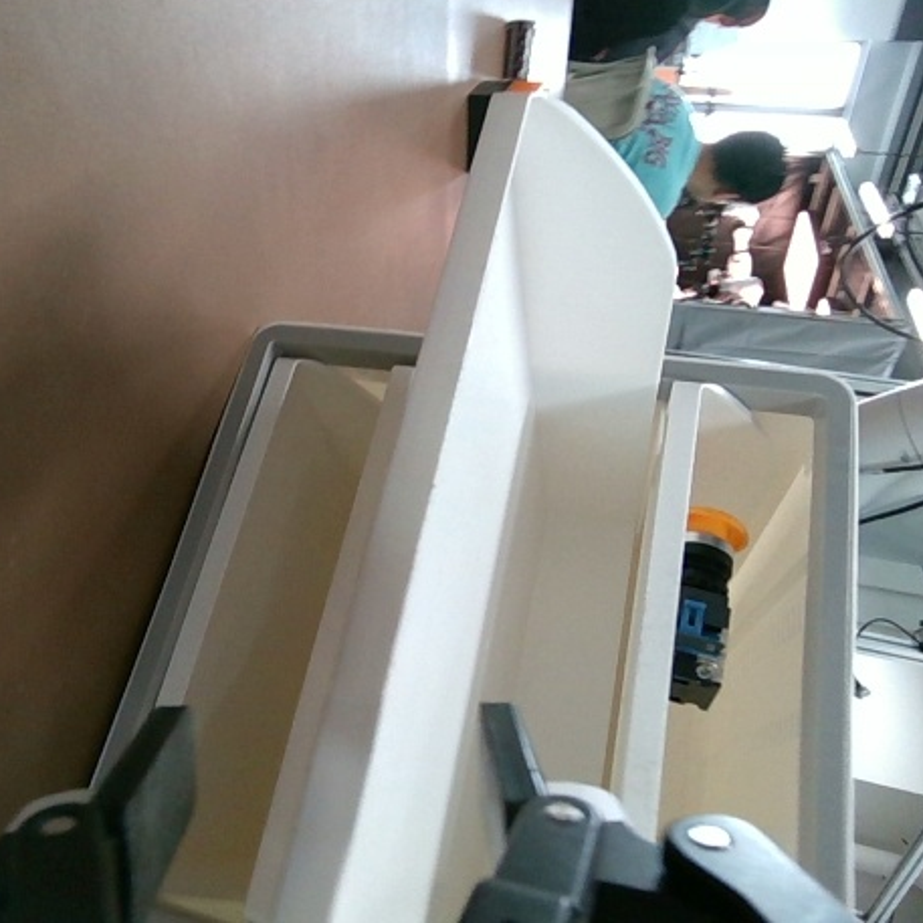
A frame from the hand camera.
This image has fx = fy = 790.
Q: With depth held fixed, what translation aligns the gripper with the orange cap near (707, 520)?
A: I'd say 14.8 cm right and 1.5 cm up.
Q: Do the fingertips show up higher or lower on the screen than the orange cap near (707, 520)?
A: The fingertips are lower in the 2D image.
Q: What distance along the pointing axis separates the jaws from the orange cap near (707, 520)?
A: I'd say 17.5 cm.
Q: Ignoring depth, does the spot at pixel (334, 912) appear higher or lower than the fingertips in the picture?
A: In the picture, the spot at pixel (334, 912) appears lower than the fingertips.
